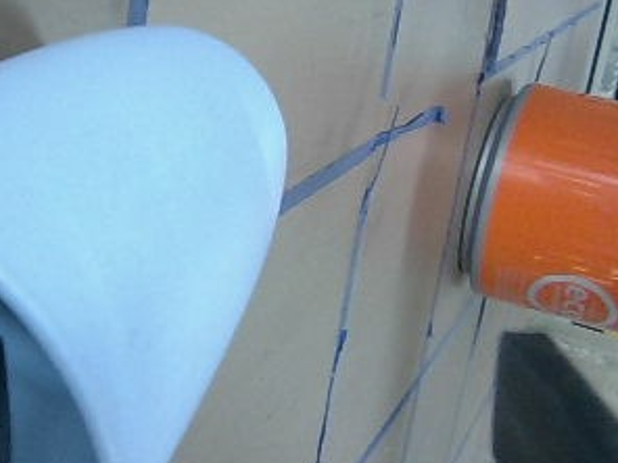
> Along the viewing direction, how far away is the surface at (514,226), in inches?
In camera coordinates, the surface at (514,226) has a depth of 29.4 inches.
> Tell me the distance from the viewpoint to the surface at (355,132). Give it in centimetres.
Seen from the camera, the surface at (355,132) lies at a depth of 47.0 centimetres.
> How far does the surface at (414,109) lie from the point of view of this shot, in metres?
In this image, the depth of the surface at (414,109) is roughly 0.574 metres.
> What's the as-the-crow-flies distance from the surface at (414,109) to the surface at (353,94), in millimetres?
Measured in 3D, the distance from the surface at (414,109) to the surface at (353,94) is 129 millimetres.
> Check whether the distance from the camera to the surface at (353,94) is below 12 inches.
No.
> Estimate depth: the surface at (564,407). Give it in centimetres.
From the viewpoint of this photo, the surface at (564,407) is 13.5 centimetres away.
